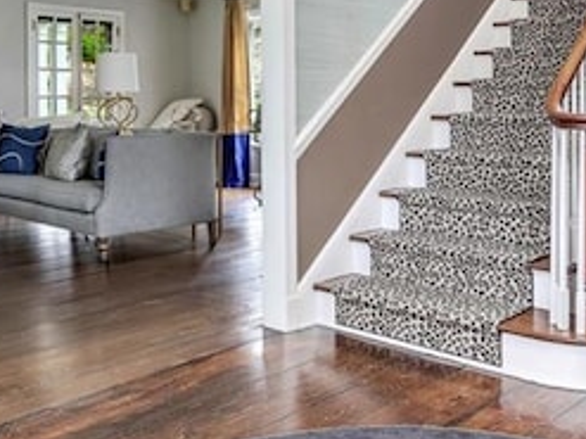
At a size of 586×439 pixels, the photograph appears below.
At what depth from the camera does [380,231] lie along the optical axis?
3893mm

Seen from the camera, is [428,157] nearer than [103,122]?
Yes

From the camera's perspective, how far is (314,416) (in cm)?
267

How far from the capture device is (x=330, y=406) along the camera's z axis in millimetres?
2731

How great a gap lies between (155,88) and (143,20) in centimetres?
88

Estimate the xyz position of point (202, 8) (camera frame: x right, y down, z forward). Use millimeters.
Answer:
(-1165, -2807, 10008)

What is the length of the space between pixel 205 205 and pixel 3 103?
12.8 ft

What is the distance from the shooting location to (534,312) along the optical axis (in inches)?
120

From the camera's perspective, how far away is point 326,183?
12.1 feet

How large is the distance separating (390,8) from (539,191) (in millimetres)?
1233

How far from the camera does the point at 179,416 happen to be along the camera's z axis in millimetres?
2746

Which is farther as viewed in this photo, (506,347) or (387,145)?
(387,145)

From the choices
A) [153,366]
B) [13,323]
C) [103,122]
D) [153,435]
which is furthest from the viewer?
[103,122]

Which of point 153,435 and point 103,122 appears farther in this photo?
point 103,122

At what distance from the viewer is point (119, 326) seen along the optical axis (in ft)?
12.5

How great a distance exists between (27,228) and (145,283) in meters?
2.51

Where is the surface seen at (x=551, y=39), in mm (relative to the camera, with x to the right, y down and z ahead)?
(1578, -1095, 4331)

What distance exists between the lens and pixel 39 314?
407 cm

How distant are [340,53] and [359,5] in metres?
0.28

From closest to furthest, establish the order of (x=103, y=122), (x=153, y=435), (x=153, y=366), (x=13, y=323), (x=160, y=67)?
(x=153, y=435) → (x=153, y=366) → (x=13, y=323) → (x=103, y=122) → (x=160, y=67)

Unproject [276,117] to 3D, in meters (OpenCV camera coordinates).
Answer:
(-0.07, -0.47, 3.46)

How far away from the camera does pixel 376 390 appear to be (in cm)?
285

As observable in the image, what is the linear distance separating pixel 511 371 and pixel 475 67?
7.21 feet
